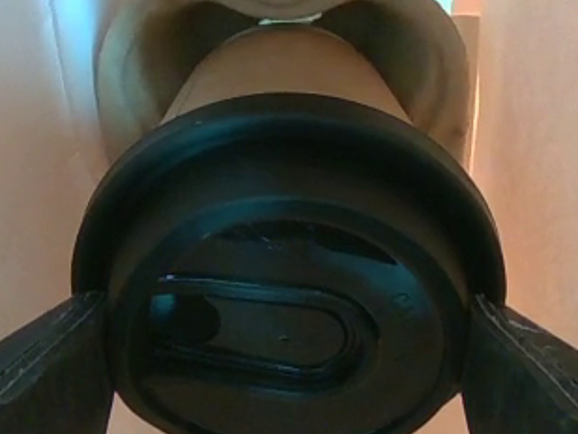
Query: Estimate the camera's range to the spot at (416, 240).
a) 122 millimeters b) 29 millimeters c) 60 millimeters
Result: a
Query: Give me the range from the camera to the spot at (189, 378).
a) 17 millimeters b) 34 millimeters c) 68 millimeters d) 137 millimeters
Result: d
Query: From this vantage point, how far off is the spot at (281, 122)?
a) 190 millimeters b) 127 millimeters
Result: b
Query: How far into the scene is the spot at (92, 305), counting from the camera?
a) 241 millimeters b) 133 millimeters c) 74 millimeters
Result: b
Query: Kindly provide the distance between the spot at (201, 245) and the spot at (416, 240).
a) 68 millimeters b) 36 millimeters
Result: b
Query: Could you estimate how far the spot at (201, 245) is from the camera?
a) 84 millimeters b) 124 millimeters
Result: b
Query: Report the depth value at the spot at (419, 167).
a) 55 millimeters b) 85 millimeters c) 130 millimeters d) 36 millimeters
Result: c
